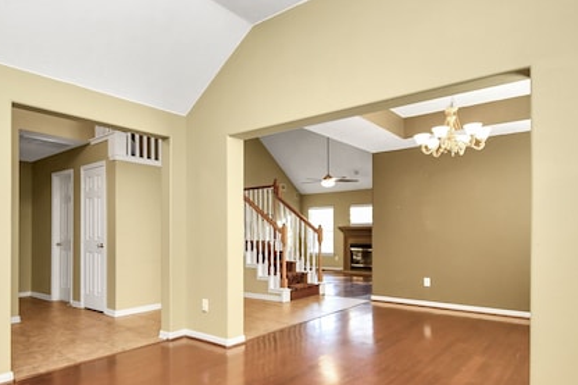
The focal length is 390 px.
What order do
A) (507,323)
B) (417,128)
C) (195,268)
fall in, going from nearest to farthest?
1. (195,268)
2. (507,323)
3. (417,128)

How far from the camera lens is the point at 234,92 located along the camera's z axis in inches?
158

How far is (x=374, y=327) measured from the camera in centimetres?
479

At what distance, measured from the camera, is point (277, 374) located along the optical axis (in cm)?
308

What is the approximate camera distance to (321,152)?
9834 mm

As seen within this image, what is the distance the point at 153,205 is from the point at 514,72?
4.77 meters

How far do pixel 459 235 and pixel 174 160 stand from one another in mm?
4300

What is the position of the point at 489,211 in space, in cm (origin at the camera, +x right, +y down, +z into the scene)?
(283, 31, 585)

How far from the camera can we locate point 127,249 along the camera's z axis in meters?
5.32

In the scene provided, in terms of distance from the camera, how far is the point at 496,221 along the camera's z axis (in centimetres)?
579

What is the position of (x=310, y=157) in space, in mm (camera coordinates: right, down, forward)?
(494, -852, 10225)

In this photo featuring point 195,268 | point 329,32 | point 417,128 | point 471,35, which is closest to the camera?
point 471,35

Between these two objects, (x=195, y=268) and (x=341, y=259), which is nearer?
(x=195, y=268)

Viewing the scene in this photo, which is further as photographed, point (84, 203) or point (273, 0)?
point (84, 203)

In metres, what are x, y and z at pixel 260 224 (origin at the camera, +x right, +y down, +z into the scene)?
(-0.56, 0.61, 7.13)

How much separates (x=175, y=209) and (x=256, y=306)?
249 centimetres

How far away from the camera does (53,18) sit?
2.87 metres

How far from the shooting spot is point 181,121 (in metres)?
4.39

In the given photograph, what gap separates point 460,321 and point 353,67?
12.1 ft

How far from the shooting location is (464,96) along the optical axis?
207 inches

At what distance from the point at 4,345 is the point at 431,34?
3935mm

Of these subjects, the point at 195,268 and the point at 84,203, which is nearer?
the point at 195,268

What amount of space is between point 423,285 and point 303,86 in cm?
409
